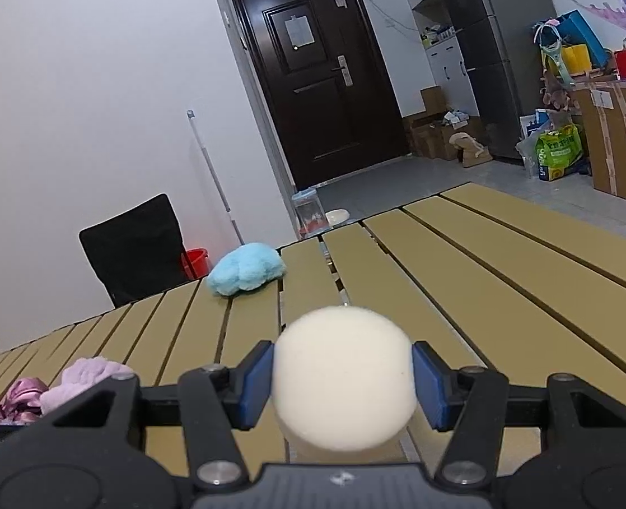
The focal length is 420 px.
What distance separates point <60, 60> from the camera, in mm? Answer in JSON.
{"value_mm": 1462}
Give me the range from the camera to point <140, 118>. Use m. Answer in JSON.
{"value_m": 1.585}
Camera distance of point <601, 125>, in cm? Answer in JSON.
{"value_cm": 138.7}
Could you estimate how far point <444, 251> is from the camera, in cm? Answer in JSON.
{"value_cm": 37.4}
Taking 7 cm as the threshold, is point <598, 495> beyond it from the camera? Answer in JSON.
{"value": false}
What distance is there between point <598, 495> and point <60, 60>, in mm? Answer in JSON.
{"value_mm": 2053}
